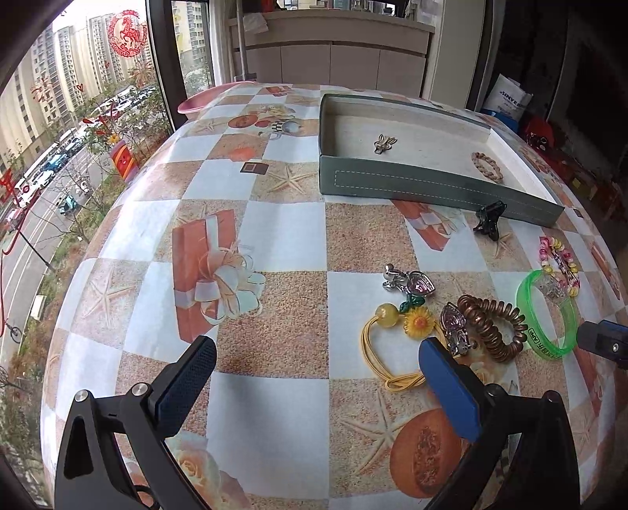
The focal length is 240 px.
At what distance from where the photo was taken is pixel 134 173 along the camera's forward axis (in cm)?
70.4

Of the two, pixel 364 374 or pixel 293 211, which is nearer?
pixel 364 374

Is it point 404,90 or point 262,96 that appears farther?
point 404,90

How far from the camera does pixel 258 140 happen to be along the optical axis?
0.819 ft

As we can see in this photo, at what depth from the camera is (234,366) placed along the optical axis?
0.12m

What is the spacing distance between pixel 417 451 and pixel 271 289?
12.7cm

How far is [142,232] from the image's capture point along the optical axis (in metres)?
0.16

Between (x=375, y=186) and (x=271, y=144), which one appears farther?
(x=271, y=144)

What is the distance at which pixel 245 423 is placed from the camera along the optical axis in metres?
0.10

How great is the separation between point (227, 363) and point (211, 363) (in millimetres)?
15

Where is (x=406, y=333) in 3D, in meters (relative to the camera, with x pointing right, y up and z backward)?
(0.051, -0.037, -0.128)

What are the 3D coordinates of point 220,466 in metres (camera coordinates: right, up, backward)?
(-0.048, -0.099, -0.084)

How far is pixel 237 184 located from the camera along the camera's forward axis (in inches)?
7.82

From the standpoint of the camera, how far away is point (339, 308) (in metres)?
0.14

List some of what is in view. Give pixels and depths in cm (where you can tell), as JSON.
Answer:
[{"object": "shallow green tray", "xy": [393, 184], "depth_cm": 18.1}, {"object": "pink bowl", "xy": [196, 102], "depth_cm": 88.0}, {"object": "sunflower", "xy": [419, 322], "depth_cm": 12.5}, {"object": "table", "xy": [274, 243], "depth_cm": 16.5}, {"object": "green bangle", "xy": [546, 314]}, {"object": "metal hair clip", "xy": [383, 144], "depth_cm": 24.5}]

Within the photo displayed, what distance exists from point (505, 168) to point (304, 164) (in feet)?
0.97

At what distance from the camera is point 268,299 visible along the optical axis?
141 millimetres

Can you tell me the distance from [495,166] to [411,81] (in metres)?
1.37
